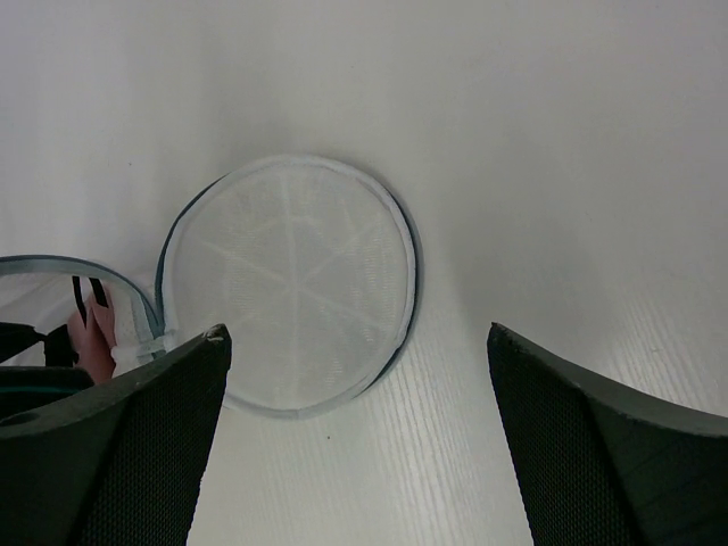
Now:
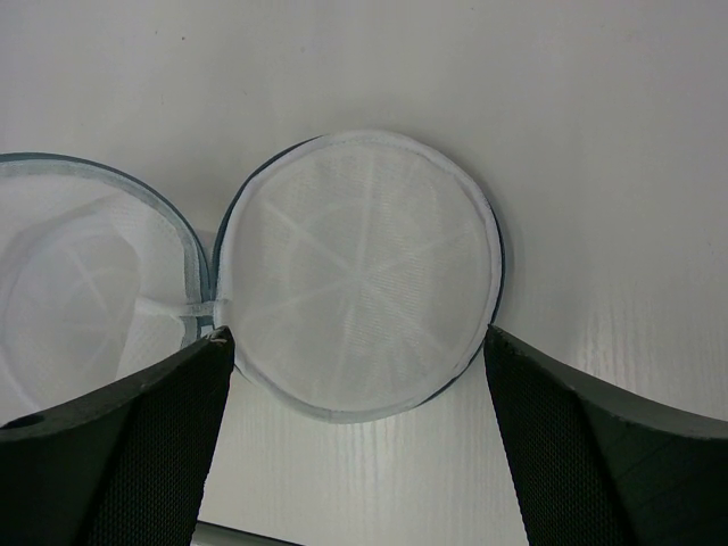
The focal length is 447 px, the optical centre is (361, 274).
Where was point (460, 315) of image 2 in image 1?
[387, 296]
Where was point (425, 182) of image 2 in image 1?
[333, 188]
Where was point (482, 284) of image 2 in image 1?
[400, 264]
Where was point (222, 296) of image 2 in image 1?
[169, 328]
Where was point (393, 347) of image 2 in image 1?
[338, 340]
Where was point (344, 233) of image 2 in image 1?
[274, 250]
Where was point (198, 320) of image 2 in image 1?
[153, 355]
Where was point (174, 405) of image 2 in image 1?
on the gripper
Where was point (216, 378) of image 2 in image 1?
on the gripper
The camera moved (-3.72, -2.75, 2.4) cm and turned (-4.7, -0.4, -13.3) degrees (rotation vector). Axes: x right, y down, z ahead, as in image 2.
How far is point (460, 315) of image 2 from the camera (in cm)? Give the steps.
Same point in image 1: (387, 296)
Lens distortion: small
Corrected for the turn = (387, 296) rotated by (4.7, 0.4, 13.3) degrees = (389, 265)
Parallax in x = 389 − 460 = -71 px
Pixels from centre = 389 − 361 = 28 px
Depth = (focal length × move right − pixels from centre × move ahead) / parallax = (447 × (-3.72) − 28 × 2.4) / (-71) = (-1662.84 − 67.2) / (-71) = -1730.04 / (-71) = 24.4 cm
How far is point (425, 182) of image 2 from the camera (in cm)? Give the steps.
Same point in image 1: (333, 188)
Lens distortion: small
Corrected for the turn = (333, 188) rotated by (4.7, 0.4, 13.3) degrees = (361, 146)
Parallax in x = 361 − 425 = -64 px
Pixels from centre = 361 − 361 = 0 px
Depth = (focal length × move right − pixels from centre × move ahead) / parallax = (447 × (-3.72) − 0 × 2.4) / (-64) = (-1662.84 − 0) / (-64) = -1662.84 / (-64) = 26.0 cm
